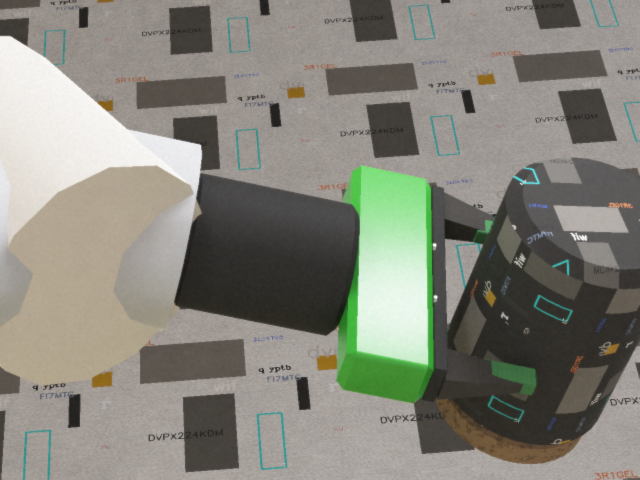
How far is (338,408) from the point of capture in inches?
85.86

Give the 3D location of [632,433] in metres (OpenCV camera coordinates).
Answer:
(0.347, 0.215, 2.140)

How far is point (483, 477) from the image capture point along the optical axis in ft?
6.88

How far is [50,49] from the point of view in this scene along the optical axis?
271.9 cm

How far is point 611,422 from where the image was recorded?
2153 millimetres

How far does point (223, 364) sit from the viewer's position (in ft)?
7.34

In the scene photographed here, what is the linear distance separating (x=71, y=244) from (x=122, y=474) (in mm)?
1350

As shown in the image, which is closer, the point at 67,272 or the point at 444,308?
the point at 67,272

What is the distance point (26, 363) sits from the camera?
2.675ft

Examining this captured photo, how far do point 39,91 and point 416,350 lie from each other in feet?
0.65

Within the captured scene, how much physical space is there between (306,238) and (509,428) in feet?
0.44

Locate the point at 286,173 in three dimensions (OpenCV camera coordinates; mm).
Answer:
(-43, -86, 2497)

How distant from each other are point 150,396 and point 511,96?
71.2 centimetres

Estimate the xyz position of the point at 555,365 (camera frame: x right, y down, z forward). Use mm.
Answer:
(104, 55, 850)

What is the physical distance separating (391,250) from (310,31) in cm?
188.7

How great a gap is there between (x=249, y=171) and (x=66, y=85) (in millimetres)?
1657

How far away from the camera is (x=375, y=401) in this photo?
2.19 metres

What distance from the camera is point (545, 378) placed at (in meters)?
0.86

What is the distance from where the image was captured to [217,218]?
2.741 ft
